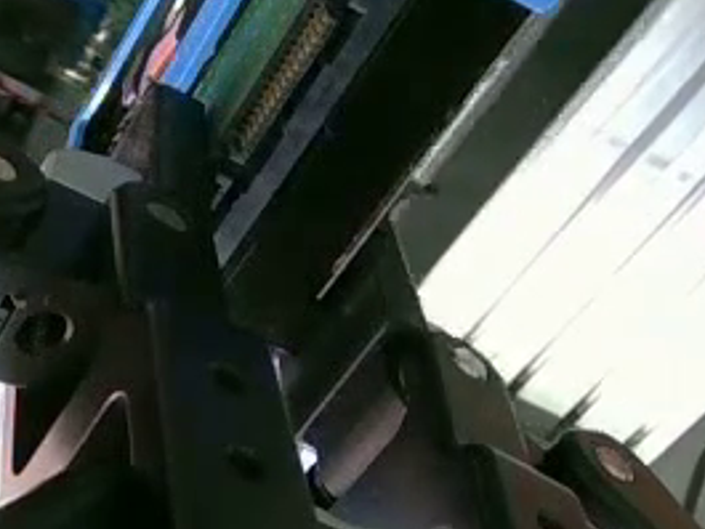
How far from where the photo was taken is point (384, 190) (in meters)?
0.14

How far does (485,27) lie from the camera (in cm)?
12.9

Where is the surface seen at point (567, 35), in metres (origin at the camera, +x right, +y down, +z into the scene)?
(0.058, -0.063, 0.304)

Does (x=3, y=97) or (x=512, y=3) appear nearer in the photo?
(x=512, y=3)

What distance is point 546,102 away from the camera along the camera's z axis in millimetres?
312

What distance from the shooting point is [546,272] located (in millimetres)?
550

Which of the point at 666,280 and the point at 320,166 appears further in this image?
the point at 666,280

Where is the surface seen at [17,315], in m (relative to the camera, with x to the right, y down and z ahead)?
(-0.034, 0.005, 0.102)

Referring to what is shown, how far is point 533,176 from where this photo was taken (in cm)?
52.1

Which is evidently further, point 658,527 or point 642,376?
point 642,376

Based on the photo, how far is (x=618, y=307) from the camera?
0.56 meters

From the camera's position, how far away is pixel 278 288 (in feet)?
0.46

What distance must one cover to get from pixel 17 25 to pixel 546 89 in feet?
0.56

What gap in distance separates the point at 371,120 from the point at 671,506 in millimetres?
56

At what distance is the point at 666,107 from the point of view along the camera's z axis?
510 millimetres

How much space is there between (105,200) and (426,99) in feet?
0.14

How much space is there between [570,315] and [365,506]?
45.5 centimetres

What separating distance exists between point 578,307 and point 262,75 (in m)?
0.45

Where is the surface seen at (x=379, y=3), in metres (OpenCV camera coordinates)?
(0.003, -0.031, 0.127)

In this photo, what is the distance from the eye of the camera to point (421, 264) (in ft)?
1.10

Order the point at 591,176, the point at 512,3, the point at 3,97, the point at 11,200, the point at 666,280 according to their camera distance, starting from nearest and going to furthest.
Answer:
the point at 11,200 → the point at 512,3 → the point at 3,97 → the point at 591,176 → the point at 666,280

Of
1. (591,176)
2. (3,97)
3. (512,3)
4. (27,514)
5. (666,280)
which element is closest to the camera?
(27,514)

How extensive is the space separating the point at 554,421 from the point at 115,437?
531mm
